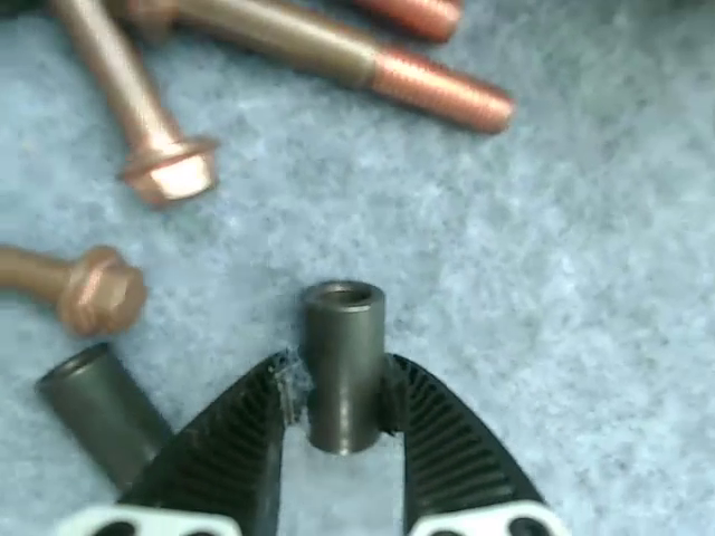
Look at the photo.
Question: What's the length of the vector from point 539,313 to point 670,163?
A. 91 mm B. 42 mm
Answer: B. 42 mm

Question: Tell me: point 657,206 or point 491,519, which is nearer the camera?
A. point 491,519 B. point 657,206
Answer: A. point 491,519

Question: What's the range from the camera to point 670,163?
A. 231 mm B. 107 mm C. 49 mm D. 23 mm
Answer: B. 107 mm

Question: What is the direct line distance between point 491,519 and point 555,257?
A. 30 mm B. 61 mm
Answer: B. 61 mm

